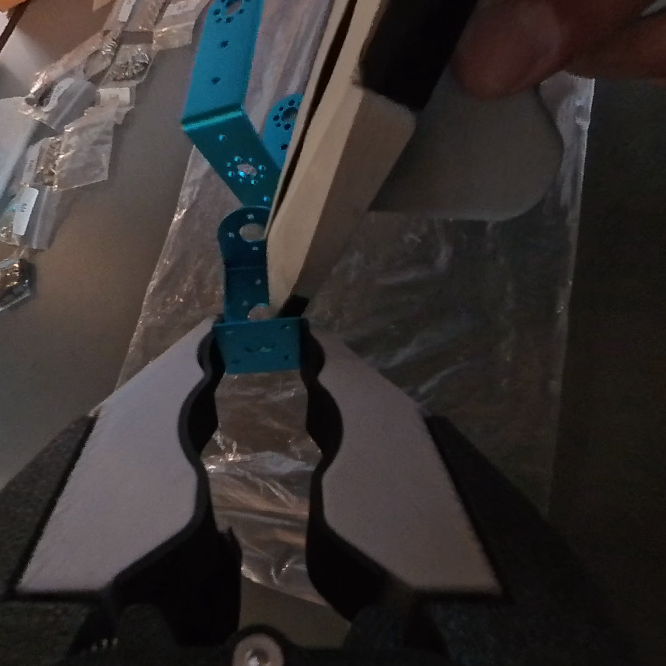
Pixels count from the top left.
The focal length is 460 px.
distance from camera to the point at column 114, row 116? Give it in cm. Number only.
27.9
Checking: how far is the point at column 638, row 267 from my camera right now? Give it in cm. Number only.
15.4
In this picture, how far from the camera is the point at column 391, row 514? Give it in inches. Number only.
2.9
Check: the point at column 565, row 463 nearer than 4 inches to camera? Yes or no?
no
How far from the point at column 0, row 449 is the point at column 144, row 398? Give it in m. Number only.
0.181
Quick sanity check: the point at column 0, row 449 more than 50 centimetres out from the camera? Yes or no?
no
